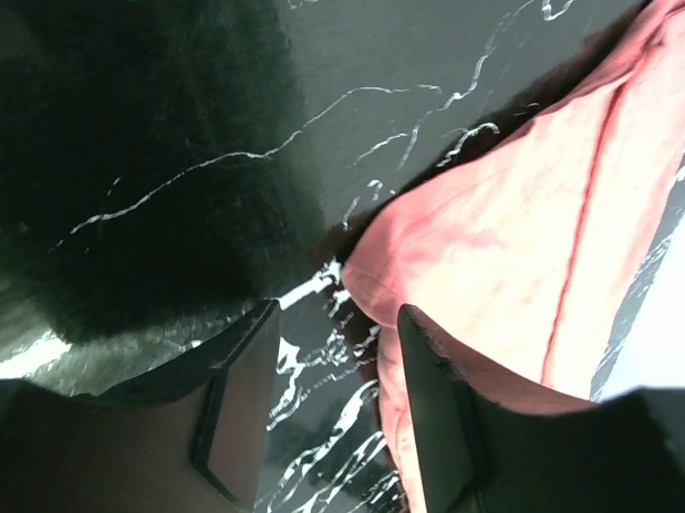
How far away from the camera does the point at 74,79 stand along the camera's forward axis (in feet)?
0.301

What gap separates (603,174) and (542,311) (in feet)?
0.386

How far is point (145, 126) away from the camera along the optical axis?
0.344 feet

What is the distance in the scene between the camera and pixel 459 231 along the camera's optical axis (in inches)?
8.09

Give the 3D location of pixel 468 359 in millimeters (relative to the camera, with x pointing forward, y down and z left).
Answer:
(93, 22, -27)

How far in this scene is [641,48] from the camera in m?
0.225

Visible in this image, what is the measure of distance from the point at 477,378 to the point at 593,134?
0.772 ft

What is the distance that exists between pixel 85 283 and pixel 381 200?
10.5cm

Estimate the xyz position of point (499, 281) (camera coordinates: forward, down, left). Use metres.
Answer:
(0.264, 0.015, -0.096)

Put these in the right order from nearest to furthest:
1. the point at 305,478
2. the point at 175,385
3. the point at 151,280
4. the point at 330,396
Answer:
1. the point at 175,385
2. the point at 151,280
3. the point at 330,396
4. the point at 305,478

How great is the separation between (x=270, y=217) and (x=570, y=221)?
23.9 centimetres

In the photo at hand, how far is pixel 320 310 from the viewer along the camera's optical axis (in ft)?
0.584

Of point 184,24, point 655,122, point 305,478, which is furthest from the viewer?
point 655,122

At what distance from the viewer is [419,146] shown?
0.170m

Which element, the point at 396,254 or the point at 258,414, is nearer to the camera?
the point at 258,414

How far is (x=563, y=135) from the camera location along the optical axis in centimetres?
23.3

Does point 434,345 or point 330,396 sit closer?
point 434,345

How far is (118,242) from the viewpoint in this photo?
11.3 centimetres

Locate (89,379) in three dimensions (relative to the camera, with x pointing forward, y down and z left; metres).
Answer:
(0.126, 0.036, 0.075)

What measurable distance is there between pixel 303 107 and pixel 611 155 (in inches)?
9.37

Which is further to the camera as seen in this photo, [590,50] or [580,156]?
[580,156]

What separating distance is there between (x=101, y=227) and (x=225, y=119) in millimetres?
42

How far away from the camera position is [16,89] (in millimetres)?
87
